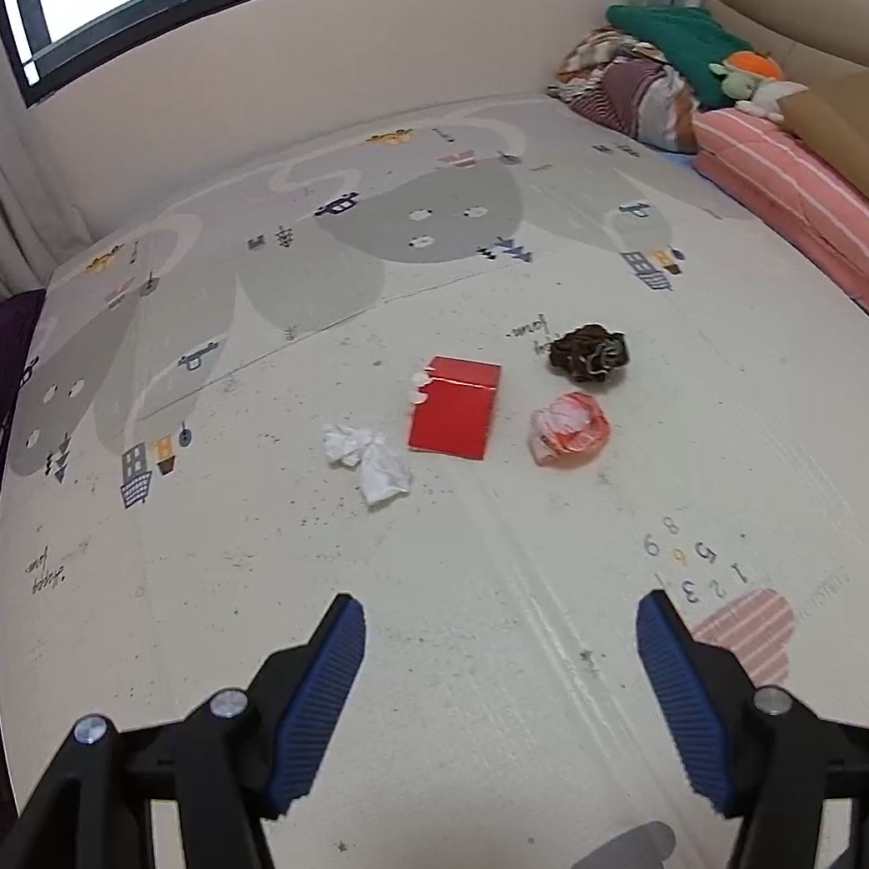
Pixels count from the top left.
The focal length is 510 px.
Input: Width of the dark scrap please. Roughly is fine.
Output: About 4 inches, judging by the image.
Input: In this picture, how far from the camera is the dark scrap? Roughly is fine.
Output: Approximately 24 inches.
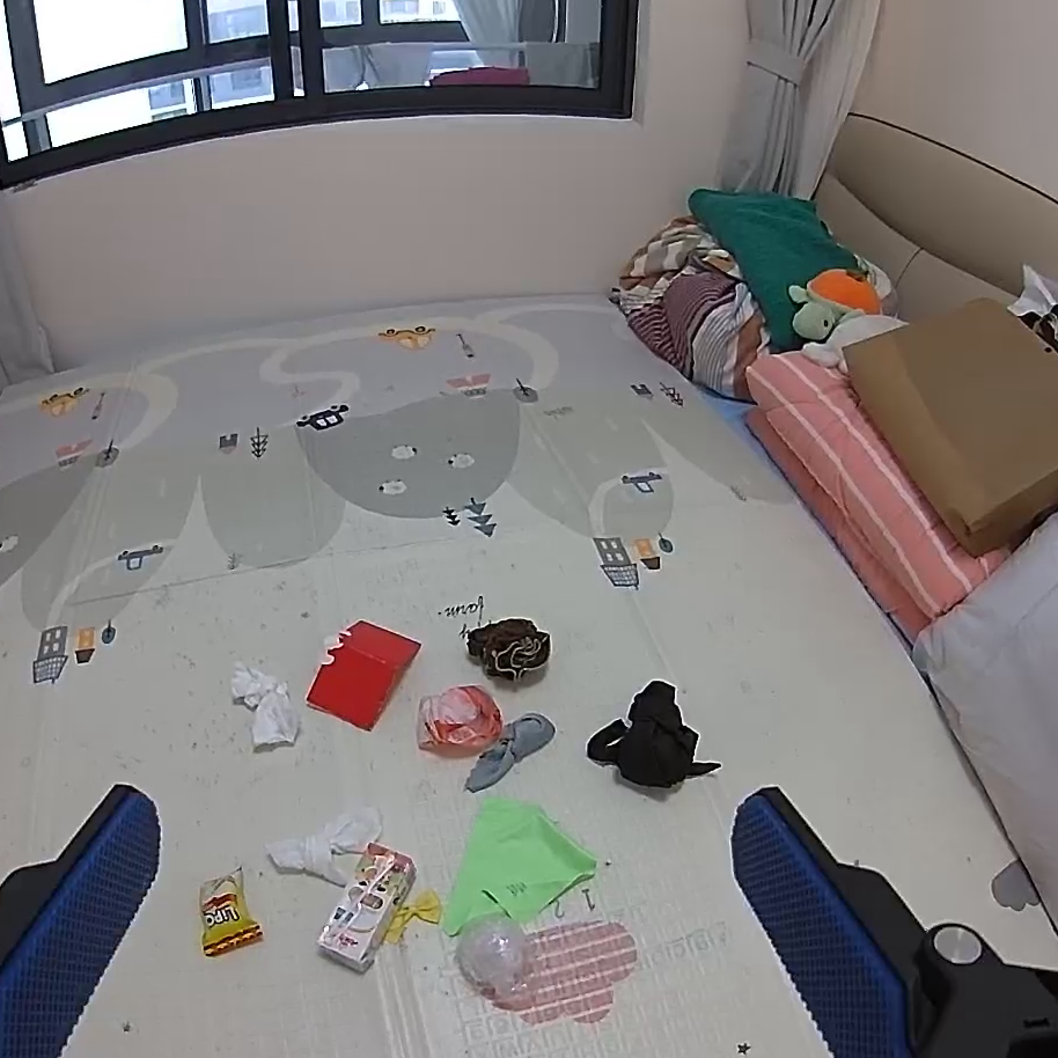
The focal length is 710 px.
Input: Width of the red box please. Roughly is fine.
Output: About 3 inches, judging by the image.
Input: In this picture, how far from the camera is the red box? Roughly is fine.
Output: Approximately 33 inches.
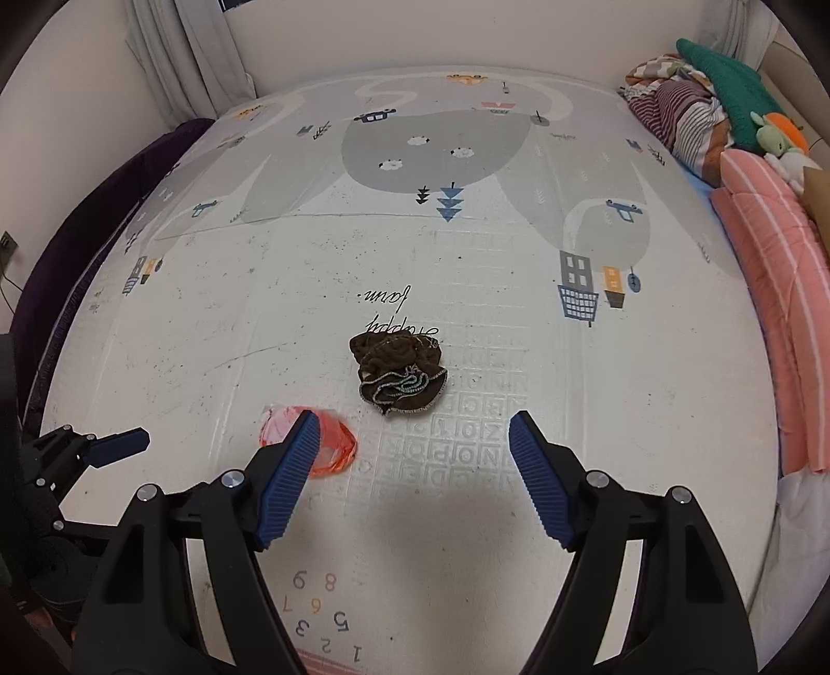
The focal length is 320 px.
Input: Width of the brown knitted rag please. Roughly is fine.
Output: About 3 inches, judging by the image.
Input: In this picture, how far from the camera is the brown knitted rag? Roughly is fine.
Output: Approximately 11 inches.
